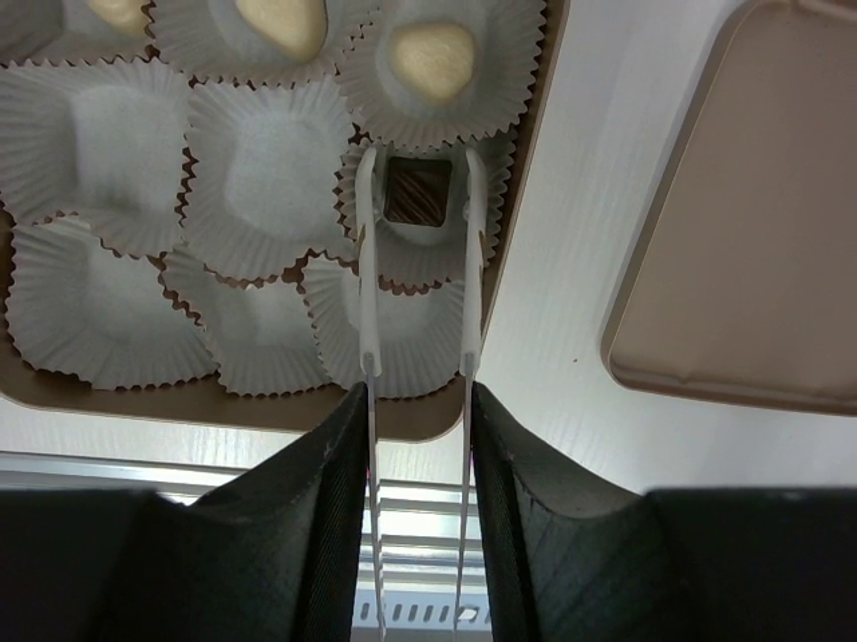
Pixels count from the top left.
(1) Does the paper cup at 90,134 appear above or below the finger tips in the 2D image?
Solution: Above.
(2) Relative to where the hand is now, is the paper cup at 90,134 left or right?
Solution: Left.
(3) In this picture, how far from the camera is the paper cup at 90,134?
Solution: 0.205 m.
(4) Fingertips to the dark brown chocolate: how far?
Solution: 0.100 m.
